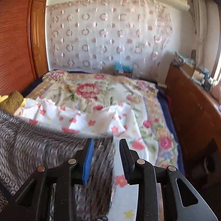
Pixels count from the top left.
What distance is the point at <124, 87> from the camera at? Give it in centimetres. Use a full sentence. The camera is separated from the point at <124, 87> by 99 centimetres.
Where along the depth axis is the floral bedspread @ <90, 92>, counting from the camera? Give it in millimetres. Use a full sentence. From the lens, the floral bedspread @ <90, 92> is about 859 millimetres away.
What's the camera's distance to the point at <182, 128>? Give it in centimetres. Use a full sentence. In this image, the depth of the point at <182, 128> is roughly 110 centimetres.
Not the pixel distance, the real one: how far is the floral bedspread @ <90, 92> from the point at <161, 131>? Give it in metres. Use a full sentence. The distance of the floral bedspread @ <90, 92> from the point at <161, 131> is about 0.62 metres.
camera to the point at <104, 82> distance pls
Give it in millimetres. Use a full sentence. Along the camera's viewing axis, the point at <104, 82> is 1024 millimetres out.
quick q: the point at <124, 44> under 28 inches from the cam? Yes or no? No
